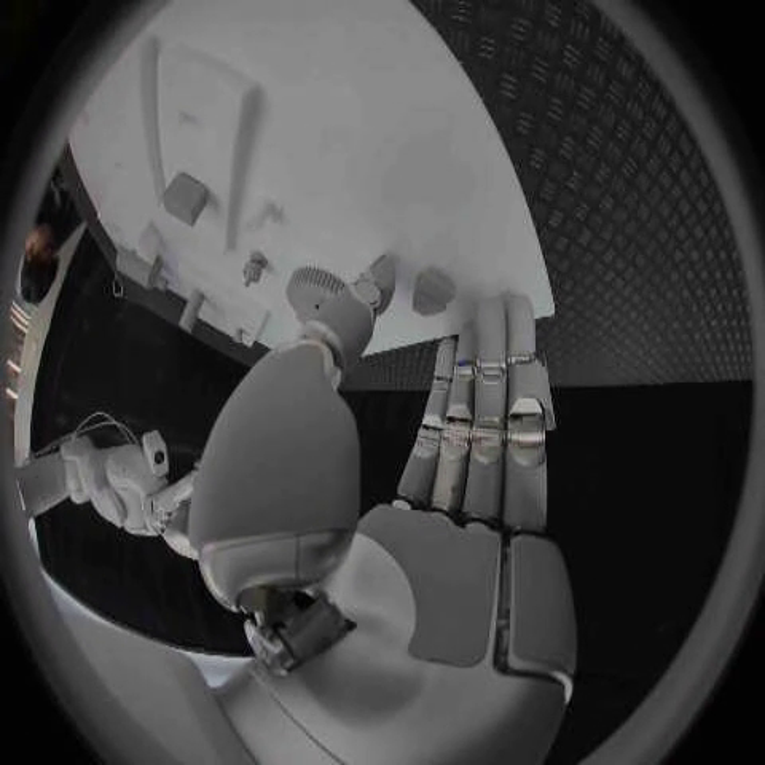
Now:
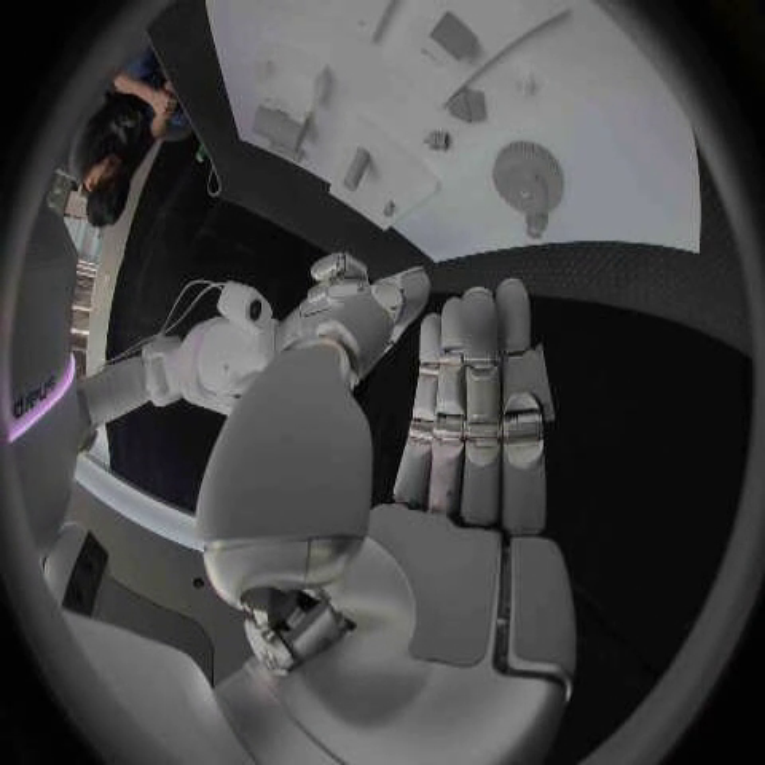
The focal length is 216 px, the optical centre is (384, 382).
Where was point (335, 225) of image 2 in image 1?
[220, 335]
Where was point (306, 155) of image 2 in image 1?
[170, 282]
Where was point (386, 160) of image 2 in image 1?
[217, 297]
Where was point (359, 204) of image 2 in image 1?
[221, 327]
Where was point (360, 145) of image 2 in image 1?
[195, 285]
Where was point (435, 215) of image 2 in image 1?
[283, 335]
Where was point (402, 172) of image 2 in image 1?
[233, 306]
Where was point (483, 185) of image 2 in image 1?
hidden
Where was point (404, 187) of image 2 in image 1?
[241, 317]
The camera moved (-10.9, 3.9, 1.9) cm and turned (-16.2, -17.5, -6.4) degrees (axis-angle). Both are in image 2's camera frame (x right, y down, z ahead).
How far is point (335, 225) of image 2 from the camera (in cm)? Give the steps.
Match in image 1: (220, 335)
Lens distortion: too large to triangulate
Depth ≈ 41.6 cm
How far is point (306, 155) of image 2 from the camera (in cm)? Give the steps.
Match in image 1: (170, 282)
Lens distortion: too large to triangulate
Depth ≈ 21.7 cm
